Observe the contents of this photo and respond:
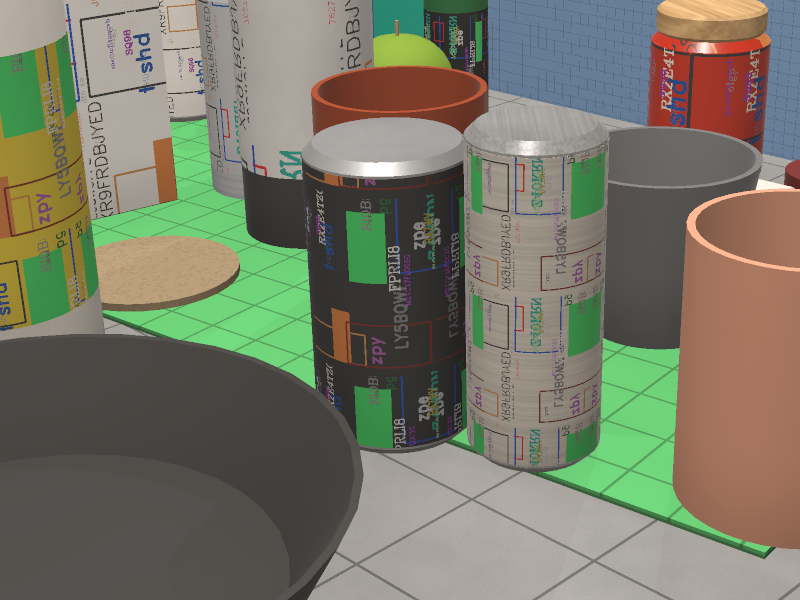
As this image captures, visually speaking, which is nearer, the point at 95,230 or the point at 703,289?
the point at 703,289

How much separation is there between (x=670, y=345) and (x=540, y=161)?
0.181 meters

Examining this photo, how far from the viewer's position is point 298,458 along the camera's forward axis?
52.0 centimetres

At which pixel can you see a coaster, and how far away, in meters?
[163, 272], 0.738 meters

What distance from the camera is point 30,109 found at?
572 mm

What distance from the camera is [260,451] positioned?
1.768ft

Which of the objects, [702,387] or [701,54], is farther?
[701,54]

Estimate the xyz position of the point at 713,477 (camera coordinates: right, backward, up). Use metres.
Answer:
(0.111, -0.503, -0.063)

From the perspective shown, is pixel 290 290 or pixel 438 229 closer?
pixel 438 229

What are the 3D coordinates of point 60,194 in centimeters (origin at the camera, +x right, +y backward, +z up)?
(-14.2, -59.5, 4.4)

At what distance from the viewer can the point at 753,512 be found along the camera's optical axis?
0.497 metres

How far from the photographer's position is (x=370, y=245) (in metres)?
0.527

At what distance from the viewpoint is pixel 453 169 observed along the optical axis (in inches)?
20.72

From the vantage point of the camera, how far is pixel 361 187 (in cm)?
51.9

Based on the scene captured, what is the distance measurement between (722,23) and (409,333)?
0.358 meters

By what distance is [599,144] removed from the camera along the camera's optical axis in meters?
0.504

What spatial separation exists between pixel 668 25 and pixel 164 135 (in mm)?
300

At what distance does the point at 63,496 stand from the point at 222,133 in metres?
0.345
